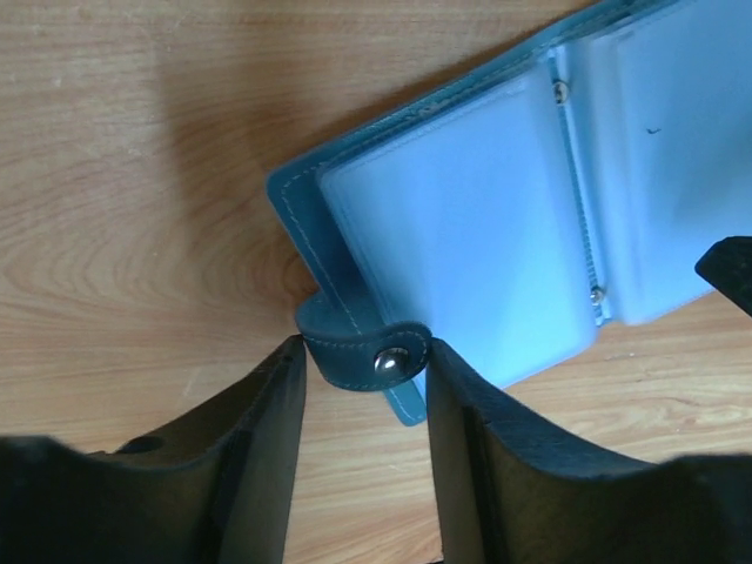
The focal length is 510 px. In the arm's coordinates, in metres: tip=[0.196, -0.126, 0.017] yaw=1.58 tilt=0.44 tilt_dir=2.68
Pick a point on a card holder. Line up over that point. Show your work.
Card holder: at (504, 220)
Spot straight below the gripper: (365, 346)
Offset right in the picture ≈ 0.037 m
Offset up in the picture ≈ 0.038 m
Picture right, in the arm's axes = (cos(yaw), sin(yaw)) = (cos(1.58), sin(1.58)) = (-0.009, 1.000)
Picture up, in the arm's axes = (-sin(yaw), cos(yaw)) = (-1.000, -0.009)
Move = offset right · picture right + offset up · picture up = 0.037 · (-0.009, 1.000) + 0.038 · (-1.000, -0.009) = (-0.038, 0.037) m
New position = tip + move = (0.196, -0.126) + (-0.038, 0.037) = (0.158, -0.089) m
Distance to move = √((-0.038)² + 0.037²) = 0.053 m
Lined up before moving (within 0.02 m)? 0.053 ≥ 0.02, so no
